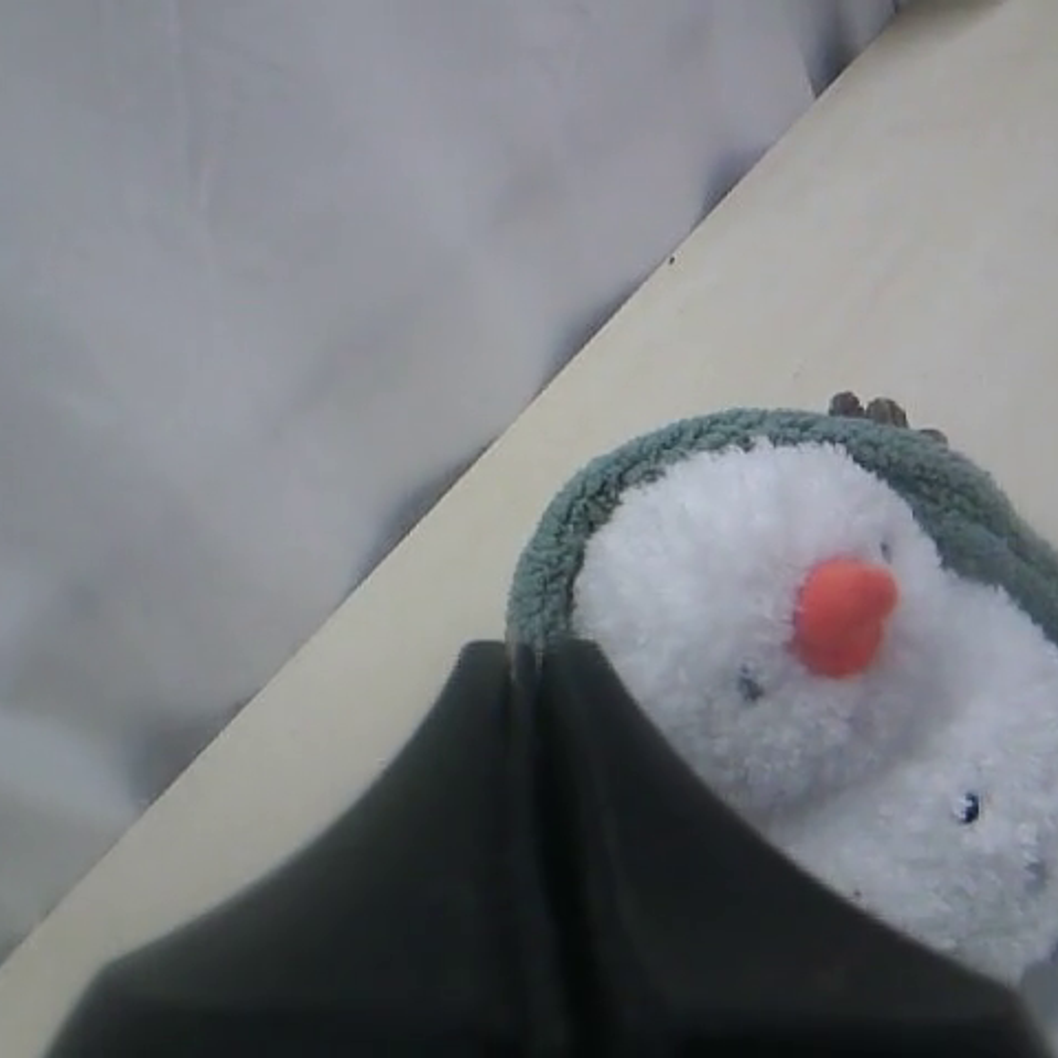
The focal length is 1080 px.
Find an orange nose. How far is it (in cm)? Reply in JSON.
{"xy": [845, 607], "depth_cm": 26.5}
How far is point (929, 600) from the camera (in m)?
0.296
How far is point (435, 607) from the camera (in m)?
0.597
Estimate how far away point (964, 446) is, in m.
0.525
